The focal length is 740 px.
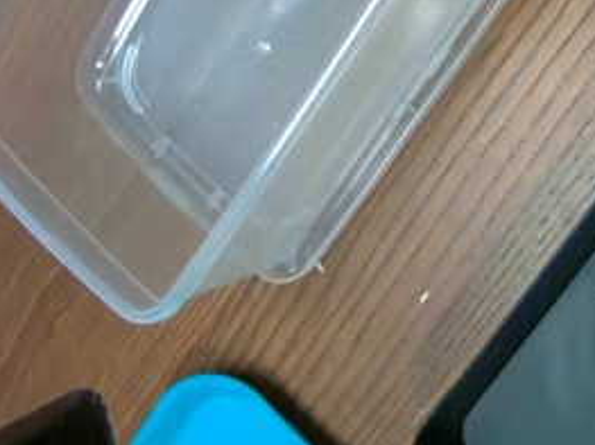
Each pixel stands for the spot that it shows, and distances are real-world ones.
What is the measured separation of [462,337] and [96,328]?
0.228 m

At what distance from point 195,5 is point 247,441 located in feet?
0.777

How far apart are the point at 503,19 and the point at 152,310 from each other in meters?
0.197

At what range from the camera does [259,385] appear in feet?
1.351

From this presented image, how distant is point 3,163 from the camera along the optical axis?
360 millimetres

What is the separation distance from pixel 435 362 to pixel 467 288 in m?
0.041

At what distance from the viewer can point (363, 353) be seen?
0.377 meters

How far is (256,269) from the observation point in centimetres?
35.6

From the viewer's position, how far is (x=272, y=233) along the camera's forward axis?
334 millimetres

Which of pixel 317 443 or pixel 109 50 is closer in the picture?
pixel 317 443

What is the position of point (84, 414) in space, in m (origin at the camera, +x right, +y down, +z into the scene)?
(-0.025, 0.023, 0.099)

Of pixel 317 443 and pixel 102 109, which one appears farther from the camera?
pixel 102 109

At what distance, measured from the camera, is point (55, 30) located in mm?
474

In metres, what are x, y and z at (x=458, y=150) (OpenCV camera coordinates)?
(0.077, -0.034, 0.342)

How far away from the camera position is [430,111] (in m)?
0.348

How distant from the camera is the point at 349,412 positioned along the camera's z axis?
1.257 feet

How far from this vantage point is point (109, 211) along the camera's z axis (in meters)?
0.459

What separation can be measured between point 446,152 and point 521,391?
117 mm

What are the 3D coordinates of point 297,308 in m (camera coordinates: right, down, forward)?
(0.002, 0.044, 0.396)

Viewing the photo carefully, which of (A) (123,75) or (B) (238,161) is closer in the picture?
(B) (238,161)

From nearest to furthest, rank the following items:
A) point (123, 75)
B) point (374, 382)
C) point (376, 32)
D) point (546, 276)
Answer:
1. point (376, 32)
2. point (546, 276)
3. point (374, 382)
4. point (123, 75)

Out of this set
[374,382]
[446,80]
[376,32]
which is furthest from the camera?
[374,382]

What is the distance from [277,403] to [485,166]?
17.0cm
